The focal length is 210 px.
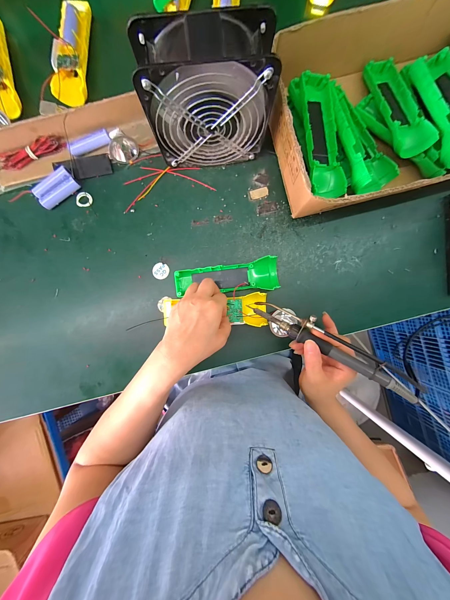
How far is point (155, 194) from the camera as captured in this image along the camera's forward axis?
348 millimetres

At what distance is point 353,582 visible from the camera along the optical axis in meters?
0.143

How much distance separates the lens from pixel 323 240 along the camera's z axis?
34.6cm

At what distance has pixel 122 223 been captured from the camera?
1.141 feet

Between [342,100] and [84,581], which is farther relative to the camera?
[342,100]

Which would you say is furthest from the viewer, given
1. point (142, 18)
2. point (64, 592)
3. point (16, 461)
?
point (16, 461)

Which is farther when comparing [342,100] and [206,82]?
[342,100]

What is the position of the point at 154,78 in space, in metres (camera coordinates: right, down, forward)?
(-0.070, -0.221, 0.206)

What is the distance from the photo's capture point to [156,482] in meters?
0.183

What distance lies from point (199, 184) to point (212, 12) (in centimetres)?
17.2

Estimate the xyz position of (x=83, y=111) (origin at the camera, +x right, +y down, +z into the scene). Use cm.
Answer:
(-20.7, -27.8, 30.5)

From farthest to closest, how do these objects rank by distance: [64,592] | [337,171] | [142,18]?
[337,171] → [142,18] → [64,592]

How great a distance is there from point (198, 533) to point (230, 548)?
0.078 ft

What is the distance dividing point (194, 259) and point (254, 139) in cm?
19.1

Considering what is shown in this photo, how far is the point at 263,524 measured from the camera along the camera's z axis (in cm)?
15.7

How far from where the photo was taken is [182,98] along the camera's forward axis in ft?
0.738

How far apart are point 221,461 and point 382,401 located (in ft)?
3.999

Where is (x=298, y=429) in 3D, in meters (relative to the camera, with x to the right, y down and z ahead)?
(0.078, 0.136, 0.225)

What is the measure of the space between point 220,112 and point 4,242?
38.9 centimetres

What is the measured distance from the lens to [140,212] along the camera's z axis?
348 mm

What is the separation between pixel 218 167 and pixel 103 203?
199 millimetres

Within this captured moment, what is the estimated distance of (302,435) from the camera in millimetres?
220

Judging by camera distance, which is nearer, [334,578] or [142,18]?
[334,578]
